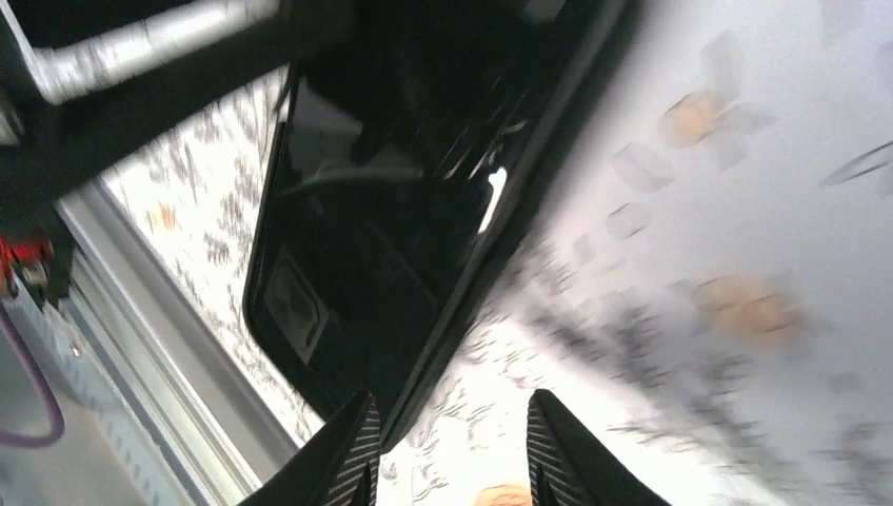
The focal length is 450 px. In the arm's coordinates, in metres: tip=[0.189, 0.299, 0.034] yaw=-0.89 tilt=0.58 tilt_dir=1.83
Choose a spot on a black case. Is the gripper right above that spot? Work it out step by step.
Black case: at (534, 153)
Where the gripper would land: (515, 364)
Offset right in the image ≈ 0.006 m
Offset up in the image ≈ 0.054 m
Image right, in the arm's axes = (cos(yaw), sin(yaw)) = (cos(-0.89), sin(-0.89)) = (0.629, -0.777)
Image up, in the arm's axes = (-sin(yaw), cos(yaw)) = (0.777, 0.629)
Move = offset right · image right + offset up · image up = 0.006 · (0.629, -0.777) + 0.054 · (0.777, 0.629) = (0.046, 0.029) m
New position = tip + move = (0.189, 0.299) + (0.046, 0.029) = (0.235, 0.328) m
Distance to move = √(0.046² + 0.029²) = 0.054 m
Lined up (within 0.02 m)? 0.054 ≥ 0.02, so no
